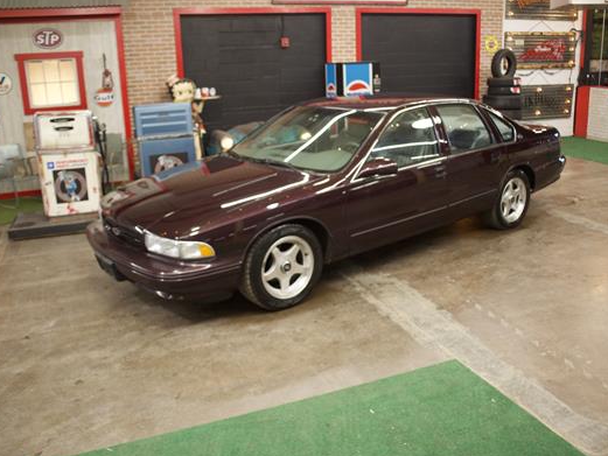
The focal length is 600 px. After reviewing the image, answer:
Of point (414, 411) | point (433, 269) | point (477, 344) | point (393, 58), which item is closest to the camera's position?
point (414, 411)

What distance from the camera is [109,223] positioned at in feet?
15.7

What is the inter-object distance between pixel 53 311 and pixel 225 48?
6.25 metres

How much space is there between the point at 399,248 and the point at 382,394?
2.69 meters

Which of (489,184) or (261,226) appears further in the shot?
(489,184)

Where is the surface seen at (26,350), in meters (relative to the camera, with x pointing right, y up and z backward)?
(-1.92, -0.85, -4.24)

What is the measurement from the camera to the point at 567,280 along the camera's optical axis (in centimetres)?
510

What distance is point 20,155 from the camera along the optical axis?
349 inches

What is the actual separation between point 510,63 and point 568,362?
9.02 m

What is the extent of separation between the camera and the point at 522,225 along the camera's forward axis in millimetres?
6688

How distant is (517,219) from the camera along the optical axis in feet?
21.3

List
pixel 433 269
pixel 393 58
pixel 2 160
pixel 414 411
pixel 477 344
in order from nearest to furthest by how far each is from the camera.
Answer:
pixel 414 411 < pixel 477 344 < pixel 433 269 < pixel 2 160 < pixel 393 58

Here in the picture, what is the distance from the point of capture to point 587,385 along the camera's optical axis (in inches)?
139

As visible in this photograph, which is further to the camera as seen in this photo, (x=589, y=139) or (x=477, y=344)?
(x=589, y=139)

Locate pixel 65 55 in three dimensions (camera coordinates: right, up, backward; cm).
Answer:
(-343, 249, -877)

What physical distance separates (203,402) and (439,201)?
298 centimetres

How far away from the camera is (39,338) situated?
173 inches

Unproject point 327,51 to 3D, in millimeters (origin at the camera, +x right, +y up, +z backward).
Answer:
(411, 3096, -10536)

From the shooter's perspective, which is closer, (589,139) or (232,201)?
(232,201)

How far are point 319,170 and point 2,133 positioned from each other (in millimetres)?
6011

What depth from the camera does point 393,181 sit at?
510 centimetres

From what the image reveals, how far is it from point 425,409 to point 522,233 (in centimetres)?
362

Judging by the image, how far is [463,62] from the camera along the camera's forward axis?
38.8ft
